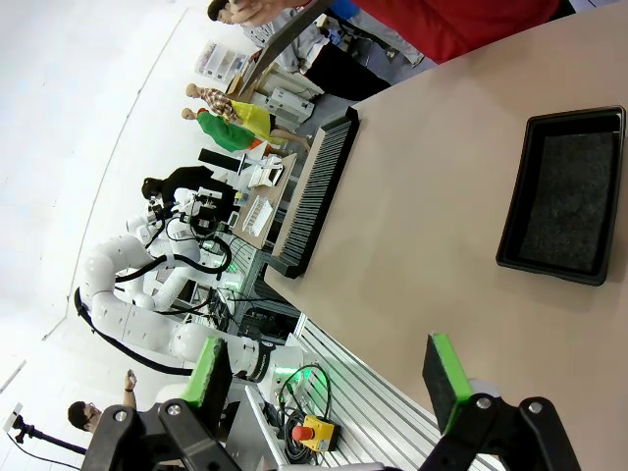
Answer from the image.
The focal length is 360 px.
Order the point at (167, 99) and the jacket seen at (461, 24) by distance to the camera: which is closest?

jacket seen at (461, 24)

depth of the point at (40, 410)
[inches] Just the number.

95.3

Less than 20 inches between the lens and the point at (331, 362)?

No.

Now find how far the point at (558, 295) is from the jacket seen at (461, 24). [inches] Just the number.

21.3

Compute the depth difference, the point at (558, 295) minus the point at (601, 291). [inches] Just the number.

1.7

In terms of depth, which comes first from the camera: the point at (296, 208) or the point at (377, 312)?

point at (377, 312)

